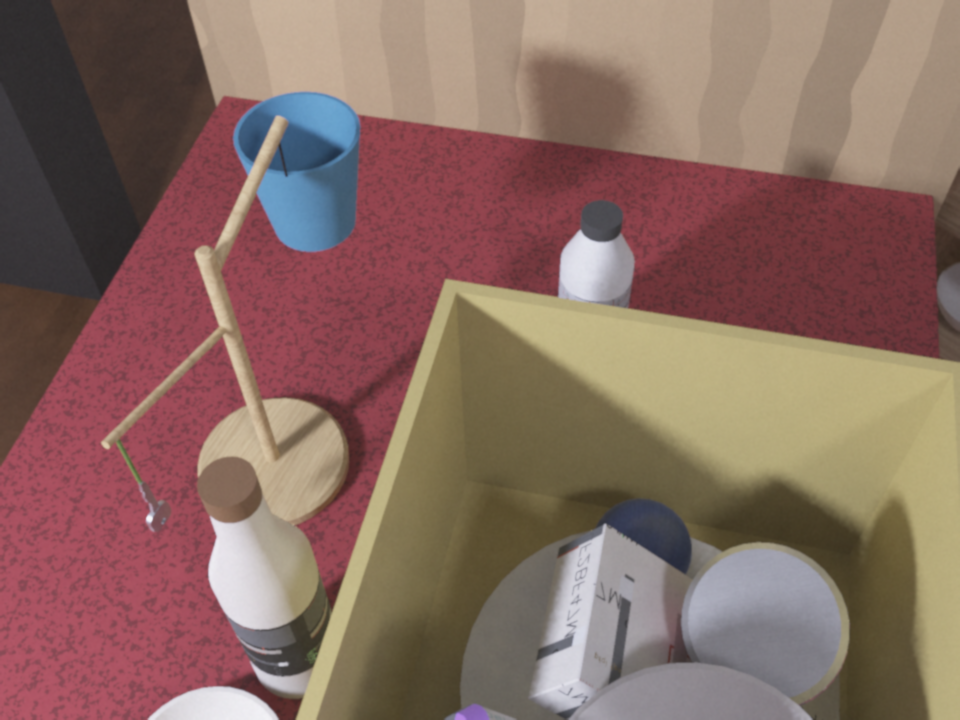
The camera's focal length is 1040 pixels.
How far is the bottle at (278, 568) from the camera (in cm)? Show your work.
Real size: about 5.8 cm
Endpoints: (218, 599), (312, 552)
Size in the image = sqrt((312 - 218)^2 + (599 - 552)^2) = 105 px
Depth = focal length * real size / size in the image = 1040 * 5.8 / 105 = 57.4 cm
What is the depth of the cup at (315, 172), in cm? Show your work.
Real size: about 10.9 cm
Endpoints: (278, 95), (347, 237)
Size in the image = sqrt((347 - 278)^2 + (237 - 95)^2) = 158 px
Depth = focal length * real size / size in the image = 1040 * 10.9 / 158 = 71.7 cm
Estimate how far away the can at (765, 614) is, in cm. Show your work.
Real size: about 8.4 cm
Endpoints: (690, 584), (847, 648)
Size in the image = sqrt((847 - 690)^2 + (648 - 584)^2) = 170 px
Depth = focal length * real size / size in the image = 1040 * 8.4 / 170 = 51.4 cm
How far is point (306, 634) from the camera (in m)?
0.630
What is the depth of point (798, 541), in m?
0.749
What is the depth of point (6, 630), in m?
0.728
